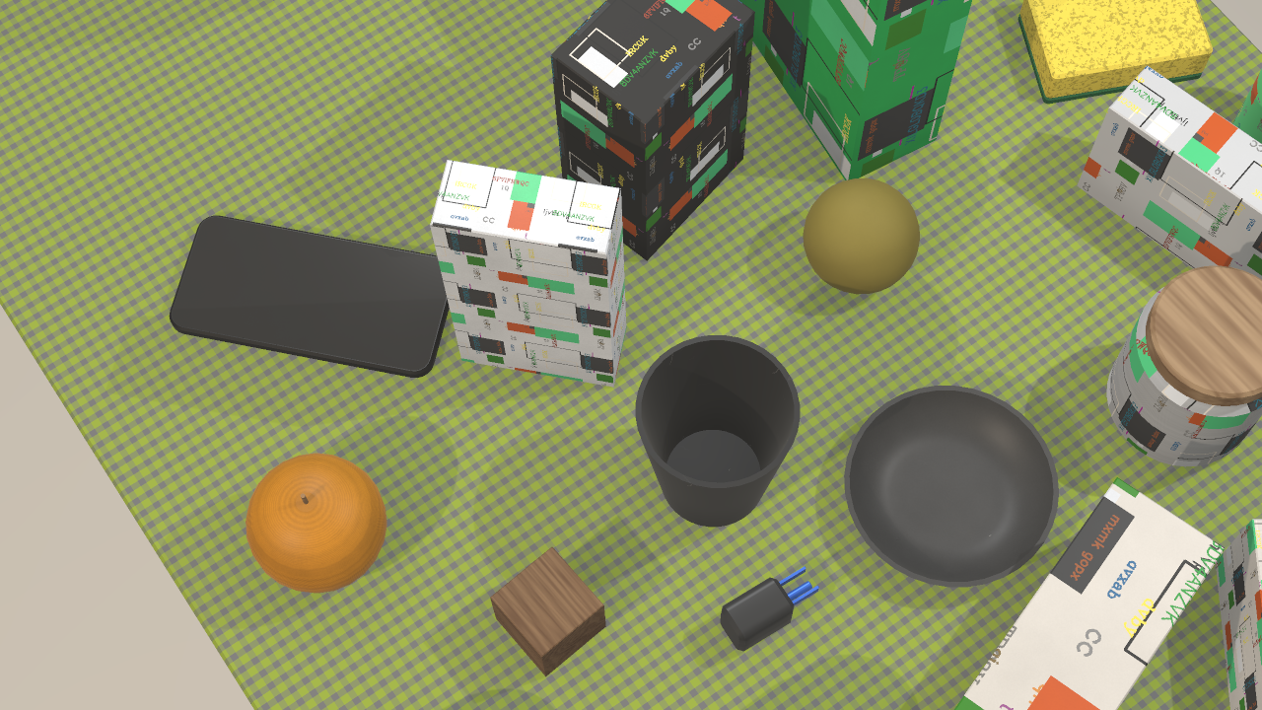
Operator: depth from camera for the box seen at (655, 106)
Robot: approx. 102.1 centimeters
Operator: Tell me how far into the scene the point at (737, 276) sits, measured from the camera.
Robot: approx. 116.1 centimeters
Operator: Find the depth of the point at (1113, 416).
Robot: approx. 111.3 centimeters
